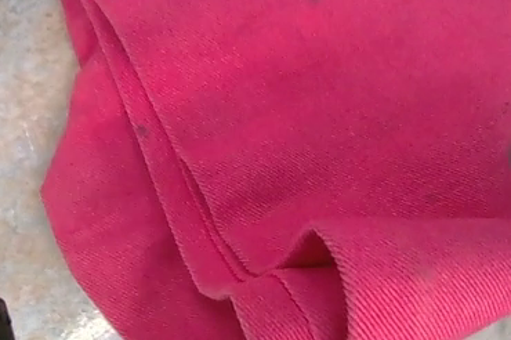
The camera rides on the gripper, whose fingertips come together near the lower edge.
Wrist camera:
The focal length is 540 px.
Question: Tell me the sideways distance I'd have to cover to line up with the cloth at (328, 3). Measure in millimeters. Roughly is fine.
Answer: right: 24 mm

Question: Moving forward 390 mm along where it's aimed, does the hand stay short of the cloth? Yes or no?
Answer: no

